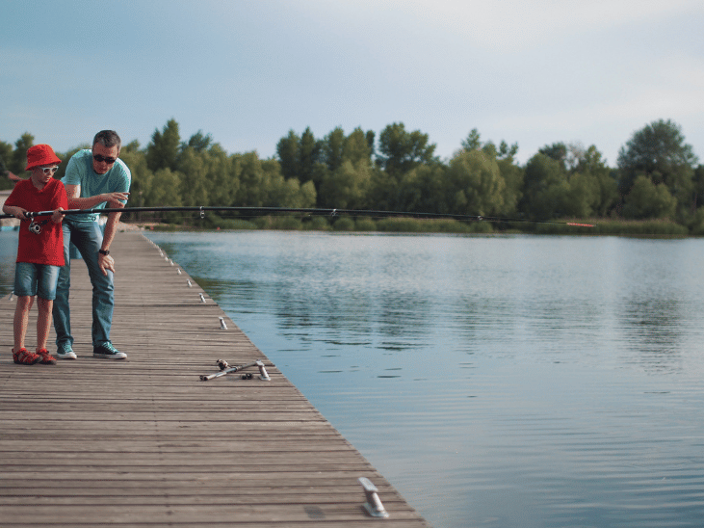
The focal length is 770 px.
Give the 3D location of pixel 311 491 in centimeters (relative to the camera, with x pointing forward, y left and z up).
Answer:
(328, 17, -97)

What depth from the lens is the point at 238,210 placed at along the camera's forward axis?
4894mm

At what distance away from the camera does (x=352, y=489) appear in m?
3.34

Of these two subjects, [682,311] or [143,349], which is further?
[682,311]

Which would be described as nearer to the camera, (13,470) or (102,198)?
(13,470)

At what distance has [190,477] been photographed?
3.41 meters

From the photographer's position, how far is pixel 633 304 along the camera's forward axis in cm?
1772

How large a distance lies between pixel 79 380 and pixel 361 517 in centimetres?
299

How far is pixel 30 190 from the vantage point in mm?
5176

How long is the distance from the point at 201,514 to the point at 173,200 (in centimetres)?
7636

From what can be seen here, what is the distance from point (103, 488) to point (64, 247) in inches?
108

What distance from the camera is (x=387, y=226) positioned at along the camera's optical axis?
6943cm

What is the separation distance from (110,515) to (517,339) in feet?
33.0

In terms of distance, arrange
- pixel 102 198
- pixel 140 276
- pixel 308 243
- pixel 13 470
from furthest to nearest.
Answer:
pixel 308 243 → pixel 140 276 → pixel 102 198 → pixel 13 470

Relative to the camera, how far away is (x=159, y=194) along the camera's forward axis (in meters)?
75.5

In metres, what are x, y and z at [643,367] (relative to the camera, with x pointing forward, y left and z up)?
(10.30, -3.89, -1.38)

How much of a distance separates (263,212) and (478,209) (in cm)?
7250

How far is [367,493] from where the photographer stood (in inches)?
122

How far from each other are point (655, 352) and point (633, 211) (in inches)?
2794

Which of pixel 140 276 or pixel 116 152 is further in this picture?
pixel 140 276

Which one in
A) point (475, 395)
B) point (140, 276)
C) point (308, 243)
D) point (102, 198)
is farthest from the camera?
point (308, 243)

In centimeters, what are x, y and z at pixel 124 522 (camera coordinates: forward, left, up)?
(287, 85, -97)

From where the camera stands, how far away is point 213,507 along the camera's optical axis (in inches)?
121
